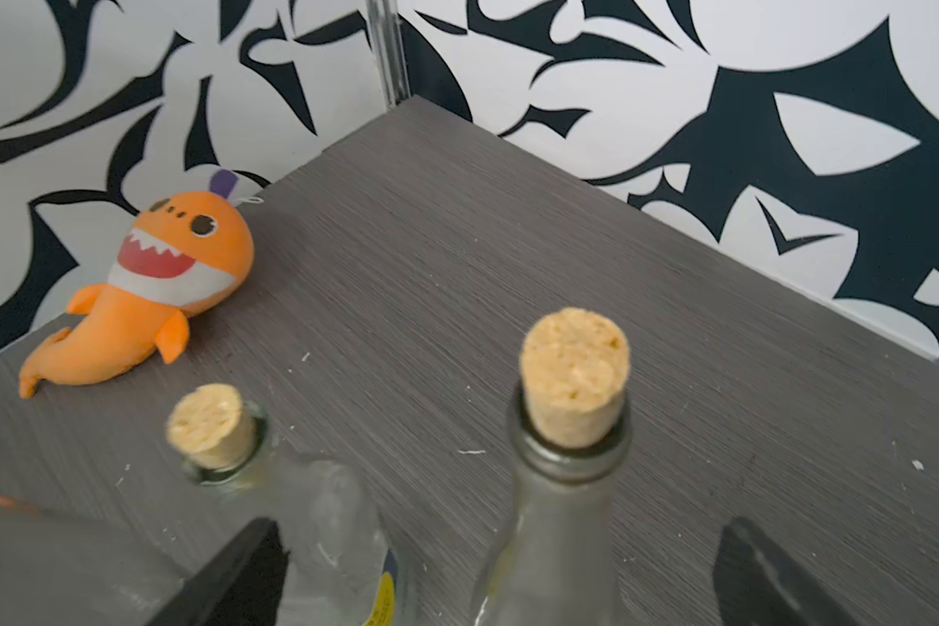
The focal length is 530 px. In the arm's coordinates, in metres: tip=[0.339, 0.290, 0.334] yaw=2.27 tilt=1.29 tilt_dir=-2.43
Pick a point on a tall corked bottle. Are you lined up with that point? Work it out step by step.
Tall corked bottle: at (571, 556)
Where the gripper would land if it went straight down: below the picture
Offset right in the picture ≈ 0.012 m
Offset up in the picture ≈ 0.011 m
Picture right, in the arm's axes = (cos(yaw), sin(yaw)) = (cos(2.27), sin(2.27)) = (-0.644, 0.765)
Picture up, in the arm's axes = (-sin(yaw), cos(yaw)) = (-0.765, -0.644)
Move = offset right * picture right + offset up * picture up = 0.012 * (-0.644, 0.765) + 0.011 * (-0.765, -0.644) = (-0.016, 0.002) m
Target = tip + move = (0.339, 0.290) + (-0.016, 0.002) = (0.323, 0.292) m
Length of the move = sqrt((-0.016)^2 + 0.002^2) = 0.016 m
Lined up (within 0.02 m)? 0.016 < 0.02, so yes
